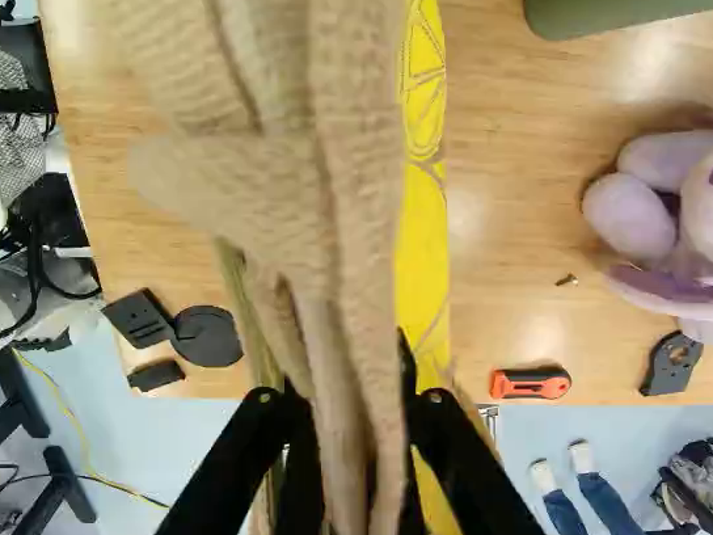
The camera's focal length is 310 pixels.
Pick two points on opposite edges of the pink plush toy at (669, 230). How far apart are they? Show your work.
Actual size ≈ 16.4 cm
Opposite edges: (669, 134), (669, 314)
Size in the image = 314 − 134 = 180 px
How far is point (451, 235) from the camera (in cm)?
34.2
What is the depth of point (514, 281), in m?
0.370
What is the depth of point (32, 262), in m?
0.497
